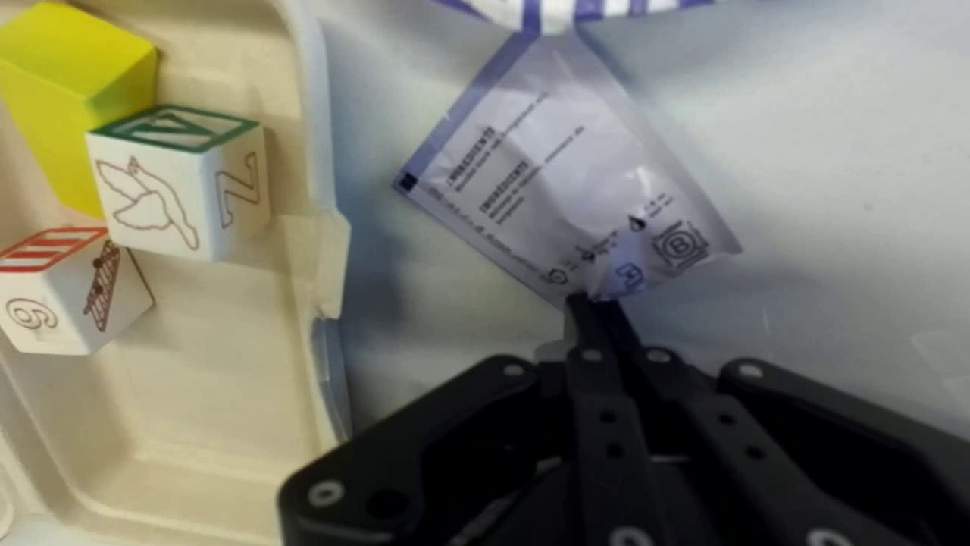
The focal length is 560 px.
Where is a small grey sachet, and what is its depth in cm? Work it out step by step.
Location: (561, 174)
Opposite edges: (462, 93), (682, 272)
Apparent size = √((682 - 462)² + (272 - 93)²) = 284 px
Physical size ≈ 7.8 cm
Distance from the camera = focal length · physical size / apparent size = 560 · 7.8 / 284 = 15.4 cm
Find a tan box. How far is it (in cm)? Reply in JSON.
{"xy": [205, 395], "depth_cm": 22.2}
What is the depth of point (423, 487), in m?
0.092
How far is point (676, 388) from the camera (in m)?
0.111
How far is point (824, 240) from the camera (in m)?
0.154
